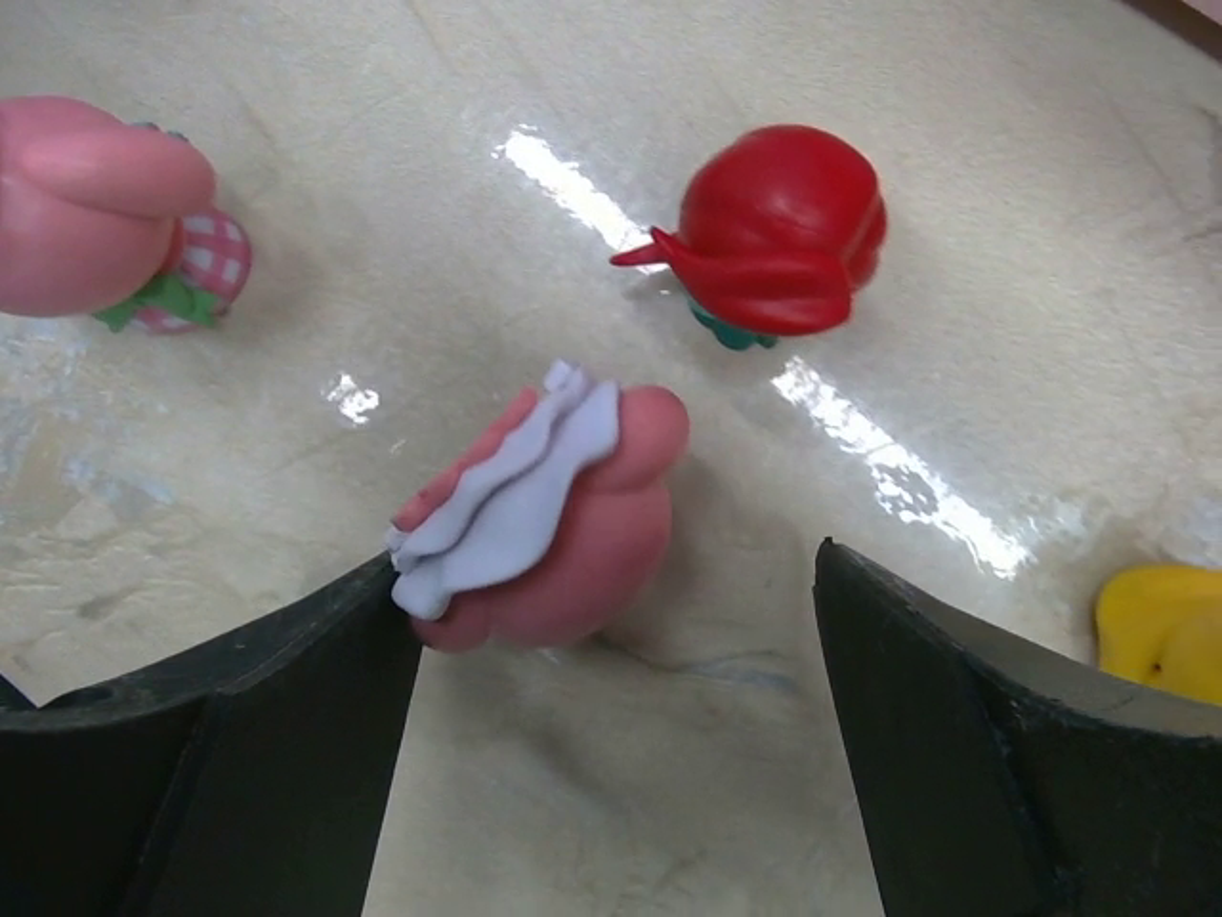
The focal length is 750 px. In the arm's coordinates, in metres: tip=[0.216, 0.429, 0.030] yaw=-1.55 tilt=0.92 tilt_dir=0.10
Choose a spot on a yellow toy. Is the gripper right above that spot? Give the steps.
Yellow toy: at (1156, 612)
Where the gripper would land: (619, 560)
Error right in the image ≈ 0.102 m
Error up in the image ≈ -0.009 m
Image right, in the arm's axes = (cos(yaw), sin(yaw)) = (cos(-1.55), sin(-1.55)) = (0.021, -1.000)
Image up, in the arm's axes = (-sin(yaw), cos(yaw)) = (1.000, 0.021)
Move = error right * image right + error up * image up = 0.102 * (0.021, -1.000) + (-0.009) * (1.000, 0.021) = (-0.007, -0.102) m
Goal = tip + move = (0.216, 0.429) + (-0.007, -0.102) = (0.209, 0.327) m
Distance to move = sqrt((-0.007)^2 + (-0.102)^2) = 0.102 m
Lined up (within 0.02 m)? 0.102 >= 0.02, so no
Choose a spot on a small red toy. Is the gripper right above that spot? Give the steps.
Small red toy: at (774, 247)
Where the gripper would land: (619, 560)
Error right in the image ≈ 0.028 m
Error up in the image ≈ 0.049 m
Image right, in the arm's axes = (cos(yaw), sin(yaw)) = (cos(-1.55), sin(-1.55)) = (0.021, -1.000)
Image up, in the arm's axes = (-sin(yaw), cos(yaw)) = (1.000, 0.021)
Move = error right * image right + error up * image up = 0.028 * (0.021, -1.000) + 0.049 * (1.000, 0.021) = (0.050, -0.027) m
Goal = tip + move = (0.216, 0.429) + (0.050, -0.027) = (0.266, 0.402) m
Distance to move = sqrt(0.050^2 + (-0.027)^2) = 0.057 m
Lined up (within 0.02 m)? 0.057 >= 0.02, so no
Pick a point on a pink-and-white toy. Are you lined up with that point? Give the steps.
Pink-and-white toy: at (117, 234)
Where the gripper would land: (619, 560)
Error right in the image ≈ -0.086 m
Error up in the image ≈ 0.059 m
Image right, in the arm's axes = (cos(yaw), sin(yaw)) = (cos(-1.55), sin(-1.55)) = (0.021, -1.000)
Image up, in the arm's axes = (-sin(yaw), cos(yaw)) = (1.000, 0.021)
Move = error right * image right + error up * image up = -0.086 * (0.021, -1.000) + 0.059 * (1.000, 0.021) = (0.057, 0.087) m
Goal = tip + move = (0.216, 0.429) + (0.057, 0.087) = (0.273, 0.516) m
Distance to move = sqrt(0.057^2 + 0.087^2) = 0.104 m
Lined up (within 0.02 m)? 0.104 >= 0.02, so no
